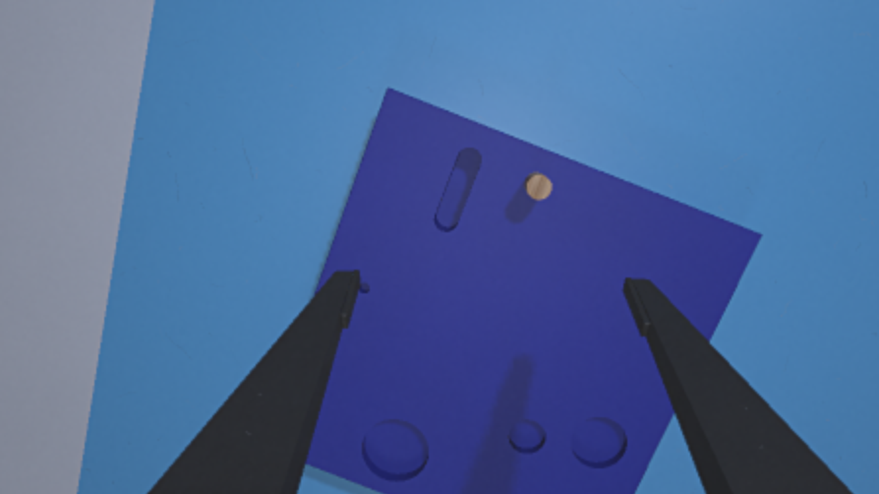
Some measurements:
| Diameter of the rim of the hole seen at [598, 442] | 0.02 metres |
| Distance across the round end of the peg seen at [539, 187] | 0.01 metres |
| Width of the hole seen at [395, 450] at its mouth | 0.03 metres |
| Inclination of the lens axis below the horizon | 77° |
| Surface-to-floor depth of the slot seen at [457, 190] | 0.01 metres |
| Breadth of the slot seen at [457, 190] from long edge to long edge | 0.01 metres |
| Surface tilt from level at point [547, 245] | 0° |
